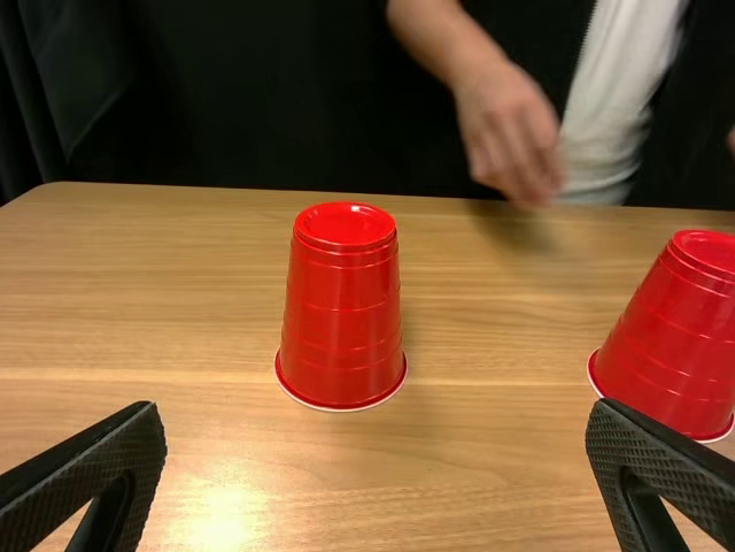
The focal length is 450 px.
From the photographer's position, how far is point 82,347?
0.325m

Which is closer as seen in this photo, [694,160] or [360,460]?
[360,460]

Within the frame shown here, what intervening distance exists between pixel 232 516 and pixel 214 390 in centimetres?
9.2

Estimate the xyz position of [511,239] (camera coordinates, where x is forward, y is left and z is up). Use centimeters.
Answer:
(52.5, -16.4, 4.0)

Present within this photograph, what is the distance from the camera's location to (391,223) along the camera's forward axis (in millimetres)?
273

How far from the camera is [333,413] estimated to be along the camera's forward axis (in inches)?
11.38

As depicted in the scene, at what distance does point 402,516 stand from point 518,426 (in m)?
0.101

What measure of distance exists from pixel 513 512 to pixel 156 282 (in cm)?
33.7

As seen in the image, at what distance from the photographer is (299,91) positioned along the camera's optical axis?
62.1cm

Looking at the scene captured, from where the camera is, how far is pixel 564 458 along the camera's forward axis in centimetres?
27.1

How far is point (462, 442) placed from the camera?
27.7cm

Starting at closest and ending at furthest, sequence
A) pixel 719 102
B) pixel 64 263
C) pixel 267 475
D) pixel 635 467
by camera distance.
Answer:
pixel 635 467
pixel 267 475
pixel 64 263
pixel 719 102

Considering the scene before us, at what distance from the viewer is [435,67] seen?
50.1 cm

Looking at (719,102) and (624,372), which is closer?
(624,372)

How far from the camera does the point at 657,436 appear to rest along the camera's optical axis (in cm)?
6.8

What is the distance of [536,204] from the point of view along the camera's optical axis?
1.415 ft

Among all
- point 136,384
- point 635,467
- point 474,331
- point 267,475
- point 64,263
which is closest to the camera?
point 635,467

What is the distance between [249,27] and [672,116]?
0.607 metres

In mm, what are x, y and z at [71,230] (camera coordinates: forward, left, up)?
(474, 319, 46)

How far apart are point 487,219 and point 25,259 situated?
0.501m

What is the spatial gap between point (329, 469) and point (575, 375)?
0.197 m

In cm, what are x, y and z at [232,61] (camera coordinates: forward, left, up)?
(59.7, 18.6, 28.4)

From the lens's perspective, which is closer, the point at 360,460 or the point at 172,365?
the point at 360,460
